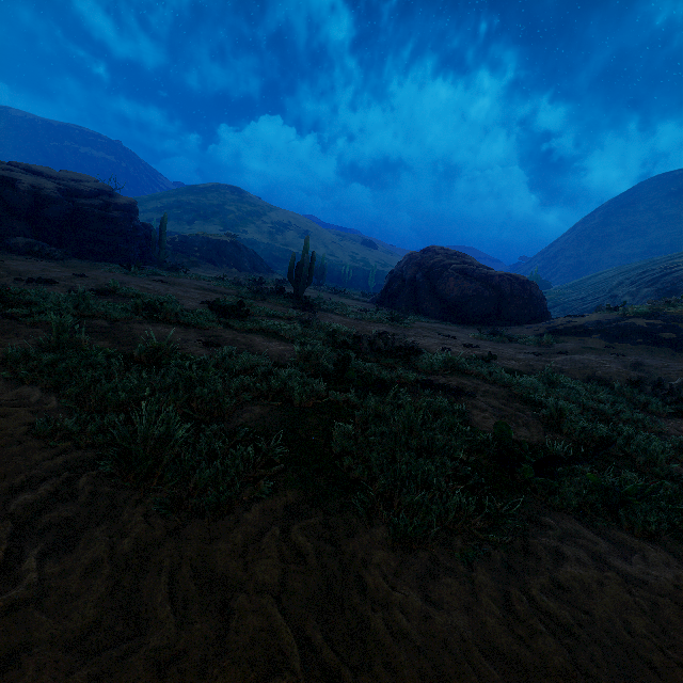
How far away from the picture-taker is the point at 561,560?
2.22m

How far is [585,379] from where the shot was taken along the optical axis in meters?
8.73

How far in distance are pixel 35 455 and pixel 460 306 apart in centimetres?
1968

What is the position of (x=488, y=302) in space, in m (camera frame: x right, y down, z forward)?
(8.01, -2.13, 18.64)

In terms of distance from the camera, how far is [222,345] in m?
6.13

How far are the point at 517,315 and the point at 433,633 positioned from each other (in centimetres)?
1928

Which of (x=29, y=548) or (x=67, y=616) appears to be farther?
(x=29, y=548)

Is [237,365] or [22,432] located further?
[237,365]

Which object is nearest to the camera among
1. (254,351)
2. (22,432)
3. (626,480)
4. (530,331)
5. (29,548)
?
(29,548)

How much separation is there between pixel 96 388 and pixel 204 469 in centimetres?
167

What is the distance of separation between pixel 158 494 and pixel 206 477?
289 mm

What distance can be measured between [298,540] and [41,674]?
3.66ft

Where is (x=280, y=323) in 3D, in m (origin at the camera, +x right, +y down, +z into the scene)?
(-1.54, -0.44, 8.58)

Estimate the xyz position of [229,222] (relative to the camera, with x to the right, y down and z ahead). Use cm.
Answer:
(-2196, -2343, 6725)

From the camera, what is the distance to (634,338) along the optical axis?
13344 mm

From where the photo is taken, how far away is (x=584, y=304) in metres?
38.2

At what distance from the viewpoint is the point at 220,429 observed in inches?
118

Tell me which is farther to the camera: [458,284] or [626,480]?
[458,284]

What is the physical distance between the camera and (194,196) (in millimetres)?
75188

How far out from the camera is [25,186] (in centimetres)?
1658

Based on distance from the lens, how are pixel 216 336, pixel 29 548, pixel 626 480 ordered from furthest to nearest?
pixel 216 336
pixel 626 480
pixel 29 548

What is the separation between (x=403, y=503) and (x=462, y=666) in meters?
0.96

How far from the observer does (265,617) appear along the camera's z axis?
1506 millimetres
